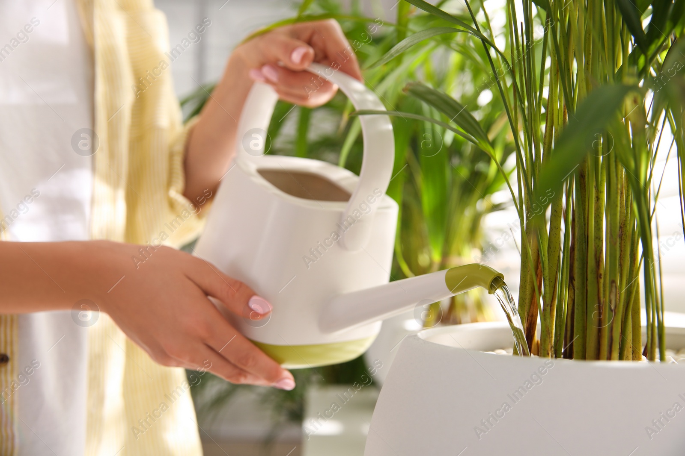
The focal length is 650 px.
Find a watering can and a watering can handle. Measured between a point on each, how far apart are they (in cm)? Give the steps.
Watering can: pixel (318, 239), depth ≈ 58.3 cm
Watering can handle: pixel (370, 136), depth ≈ 58.2 cm
Offset in the image plane ≈ 10.2 cm
Depth offset = 58.3 - 58.2 = 0.1 cm
Straight-line distance = √(offset in the image plane² + depth offset²) = √(10.2² + 0.1²) = 10.2 cm
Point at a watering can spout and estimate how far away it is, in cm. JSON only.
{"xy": [406, 296], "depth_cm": 53.6}
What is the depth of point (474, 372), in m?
0.419
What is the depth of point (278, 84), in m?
0.747
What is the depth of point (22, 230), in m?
0.807
